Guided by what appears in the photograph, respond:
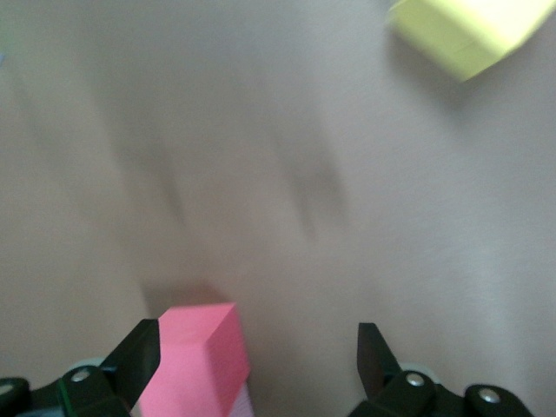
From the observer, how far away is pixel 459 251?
0.228 metres

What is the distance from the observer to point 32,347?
0.309 metres

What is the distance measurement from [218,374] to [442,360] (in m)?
0.160

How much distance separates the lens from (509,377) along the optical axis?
236 mm

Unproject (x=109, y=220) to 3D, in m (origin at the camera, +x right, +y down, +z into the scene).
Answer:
(-0.140, 0.007, 0.273)

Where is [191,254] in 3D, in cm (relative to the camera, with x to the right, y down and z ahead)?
(-7.0, 3.3, 26.4)

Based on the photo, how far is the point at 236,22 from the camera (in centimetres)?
22.9

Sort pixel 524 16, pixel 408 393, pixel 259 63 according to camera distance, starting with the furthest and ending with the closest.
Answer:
pixel 259 63 > pixel 524 16 > pixel 408 393

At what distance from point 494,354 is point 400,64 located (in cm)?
20.9

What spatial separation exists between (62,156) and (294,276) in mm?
211

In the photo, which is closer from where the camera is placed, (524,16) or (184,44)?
(524,16)

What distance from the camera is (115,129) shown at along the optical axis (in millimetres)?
259

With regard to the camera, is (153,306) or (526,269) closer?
(526,269)

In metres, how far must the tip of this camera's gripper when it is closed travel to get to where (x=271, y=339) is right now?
0.106

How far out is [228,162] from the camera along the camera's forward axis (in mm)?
247

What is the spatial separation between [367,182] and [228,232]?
10.8 cm

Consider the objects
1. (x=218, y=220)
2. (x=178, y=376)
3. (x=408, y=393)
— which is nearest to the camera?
(x=408, y=393)

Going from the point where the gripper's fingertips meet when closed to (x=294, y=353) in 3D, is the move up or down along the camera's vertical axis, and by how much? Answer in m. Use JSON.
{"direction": "down", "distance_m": 0.048}

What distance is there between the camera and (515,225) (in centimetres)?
21.9

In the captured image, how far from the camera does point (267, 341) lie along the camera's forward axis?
265mm

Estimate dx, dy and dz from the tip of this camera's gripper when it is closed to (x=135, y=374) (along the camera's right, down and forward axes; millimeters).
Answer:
(-45, 0, -38)

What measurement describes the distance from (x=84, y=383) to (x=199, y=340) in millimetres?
115

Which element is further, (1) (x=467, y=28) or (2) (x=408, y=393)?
(1) (x=467, y=28)

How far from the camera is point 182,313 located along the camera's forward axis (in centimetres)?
26.1

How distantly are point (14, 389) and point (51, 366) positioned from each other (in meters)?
0.268

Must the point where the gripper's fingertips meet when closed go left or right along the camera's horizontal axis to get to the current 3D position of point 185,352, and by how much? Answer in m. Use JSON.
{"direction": "left", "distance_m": 0.048}

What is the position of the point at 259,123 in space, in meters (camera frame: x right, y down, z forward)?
(-0.015, -0.063, 0.238)
